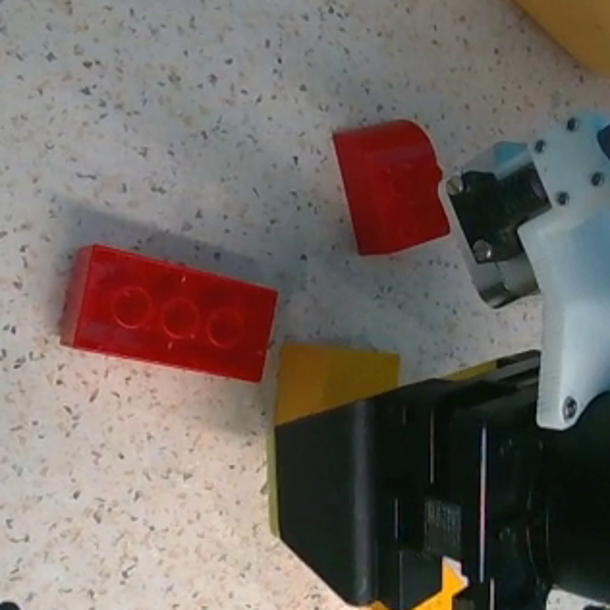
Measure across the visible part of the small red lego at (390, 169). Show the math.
Physical size ≈ 4.8 cm
Edges: (380, 124), (408, 248)
Apparent size = √((408 - 380)² + (248 - 124)²) = 127 px
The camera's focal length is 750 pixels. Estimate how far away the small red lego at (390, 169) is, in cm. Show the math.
Depth = focal length × physical size / apparent size = 750 × 4.8 / 127 = 28.3 cm
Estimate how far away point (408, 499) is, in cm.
20.2
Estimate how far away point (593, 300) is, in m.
0.187
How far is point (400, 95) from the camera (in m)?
0.297
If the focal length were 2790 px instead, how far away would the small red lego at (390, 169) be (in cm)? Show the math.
Depth = focal length × physical size / apparent size = 2790 × 4.8 / 127 = 105.4 cm
